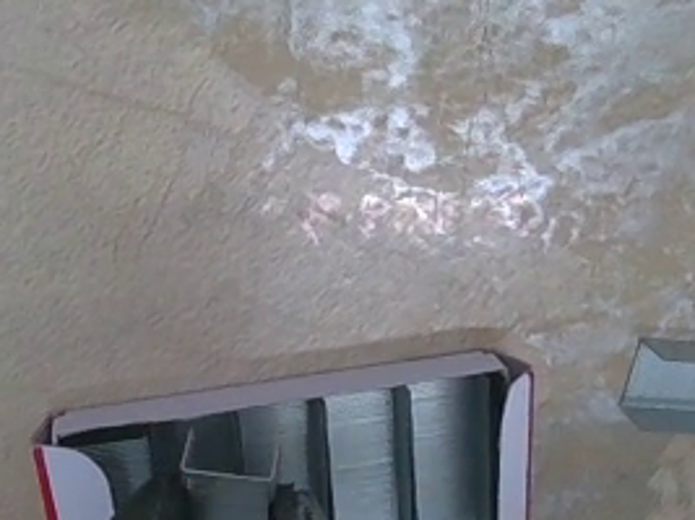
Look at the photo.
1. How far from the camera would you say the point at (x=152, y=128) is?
About 137 millimeters.
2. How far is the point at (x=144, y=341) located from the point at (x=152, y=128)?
About 32 millimeters.
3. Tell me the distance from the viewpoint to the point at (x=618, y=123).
About 151 millimeters.
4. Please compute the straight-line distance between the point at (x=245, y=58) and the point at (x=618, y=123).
About 55 millimeters.
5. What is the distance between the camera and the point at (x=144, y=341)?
About 147 millimeters.
